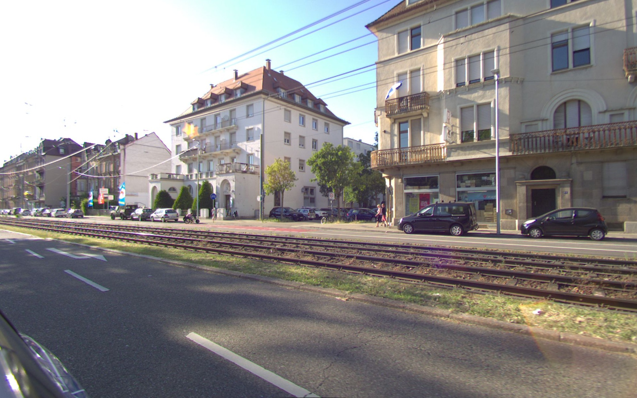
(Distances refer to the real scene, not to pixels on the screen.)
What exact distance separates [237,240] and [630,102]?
827 inches

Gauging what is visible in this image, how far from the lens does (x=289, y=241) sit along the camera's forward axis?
14.6 metres

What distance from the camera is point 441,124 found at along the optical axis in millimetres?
22940

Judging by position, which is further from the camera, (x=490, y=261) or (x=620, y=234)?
(x=620, y=234)

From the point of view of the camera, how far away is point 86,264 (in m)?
8.50

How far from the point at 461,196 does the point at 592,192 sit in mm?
6897

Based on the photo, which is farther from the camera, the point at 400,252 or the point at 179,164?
the point at 179,164

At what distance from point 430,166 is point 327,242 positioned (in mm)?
13212

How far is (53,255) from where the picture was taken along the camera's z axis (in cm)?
1029

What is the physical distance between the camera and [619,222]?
17.5 meters

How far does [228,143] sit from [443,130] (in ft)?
108

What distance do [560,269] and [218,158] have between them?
46.7 meters

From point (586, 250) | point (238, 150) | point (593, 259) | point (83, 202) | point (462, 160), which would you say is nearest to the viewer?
point (593, 259)

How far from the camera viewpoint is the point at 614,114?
17.6 m

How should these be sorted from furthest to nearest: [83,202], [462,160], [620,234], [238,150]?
[83,202], [238,150], [462,160], [620,234]

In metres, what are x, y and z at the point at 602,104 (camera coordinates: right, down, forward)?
(15.60, -4.87, 17.84)

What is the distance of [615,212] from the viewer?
57.4ft

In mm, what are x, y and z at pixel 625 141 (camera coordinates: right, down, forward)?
(15784, -2770, 16770)

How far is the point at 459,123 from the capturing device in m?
21.7

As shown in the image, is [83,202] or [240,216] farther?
[83,202]

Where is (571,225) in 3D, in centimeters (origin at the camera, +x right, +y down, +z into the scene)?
(1196, 122, 1533)

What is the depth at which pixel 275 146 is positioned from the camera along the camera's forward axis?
1792 inches

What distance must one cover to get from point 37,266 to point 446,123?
68.9 ft
